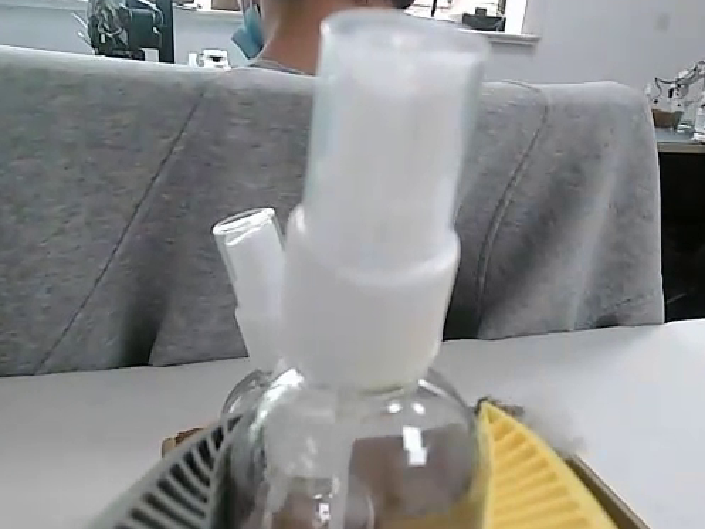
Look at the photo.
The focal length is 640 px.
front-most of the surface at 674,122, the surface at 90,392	The surface at 90,392.
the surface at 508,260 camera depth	42 cm.
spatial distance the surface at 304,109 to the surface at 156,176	8 cm.
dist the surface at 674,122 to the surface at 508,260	202 cm.
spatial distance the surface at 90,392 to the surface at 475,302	25 cm.
